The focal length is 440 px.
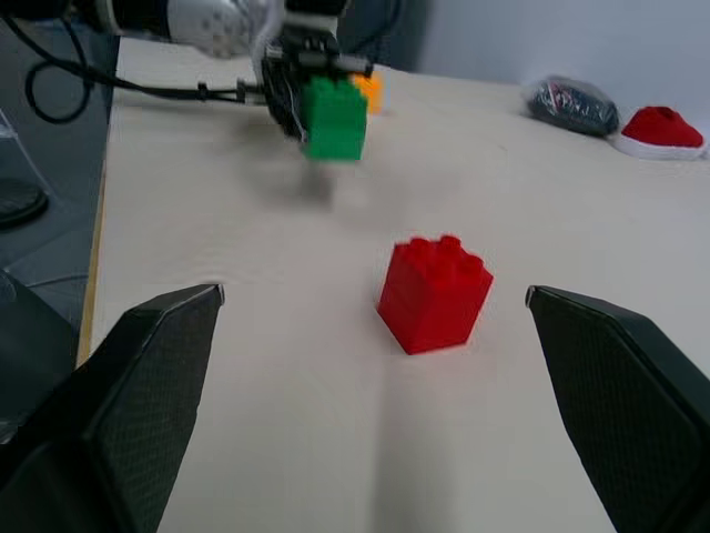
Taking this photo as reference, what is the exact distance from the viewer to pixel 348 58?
284 mm

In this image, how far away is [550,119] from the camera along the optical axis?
67.4cm

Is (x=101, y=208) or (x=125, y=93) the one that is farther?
(x=125, y=93)

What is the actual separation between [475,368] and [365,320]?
0.05 meters

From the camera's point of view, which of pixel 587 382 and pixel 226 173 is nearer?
pixel 587 382

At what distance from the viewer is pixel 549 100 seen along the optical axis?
0.68 metres

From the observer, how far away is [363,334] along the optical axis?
191mm

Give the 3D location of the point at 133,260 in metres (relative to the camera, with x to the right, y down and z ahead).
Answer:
(-0.104, -0.002, 0.211)

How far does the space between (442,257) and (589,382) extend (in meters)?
0.10

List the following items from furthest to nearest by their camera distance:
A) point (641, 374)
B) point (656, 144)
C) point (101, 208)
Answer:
point (656, 144) > point (101, 208) > point (641, 374)

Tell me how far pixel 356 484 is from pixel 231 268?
0.405 feet

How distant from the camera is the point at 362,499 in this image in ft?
0.42

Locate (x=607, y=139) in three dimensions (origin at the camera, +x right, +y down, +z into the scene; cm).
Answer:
(39.3, -19.0, 65.6)

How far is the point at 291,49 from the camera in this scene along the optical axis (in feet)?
0.91

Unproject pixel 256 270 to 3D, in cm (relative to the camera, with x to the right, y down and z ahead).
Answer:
(-4.6, 0.3, 21.9)

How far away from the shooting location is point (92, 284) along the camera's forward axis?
0.635 ft

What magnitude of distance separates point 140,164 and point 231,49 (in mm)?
128

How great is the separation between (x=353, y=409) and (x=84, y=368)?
0.356ft

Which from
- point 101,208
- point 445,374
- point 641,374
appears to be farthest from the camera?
point 101,208

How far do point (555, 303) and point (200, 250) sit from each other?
7.14 inches

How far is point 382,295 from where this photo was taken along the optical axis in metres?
0.20

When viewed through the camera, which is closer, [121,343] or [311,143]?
[121,343]

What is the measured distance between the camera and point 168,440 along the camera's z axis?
0.230ft
